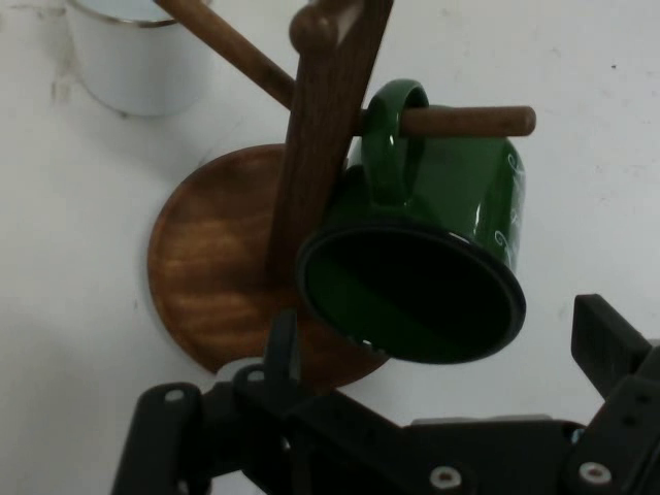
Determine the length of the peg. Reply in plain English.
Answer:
Judging from the image, the peg is about 4.3 cm long.
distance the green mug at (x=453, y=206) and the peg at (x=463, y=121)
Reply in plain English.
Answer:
The distance of the green mug from the peg is about 3.2 cm.
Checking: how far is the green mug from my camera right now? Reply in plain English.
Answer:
From the lens, the green mug is about 22.1 cm away.
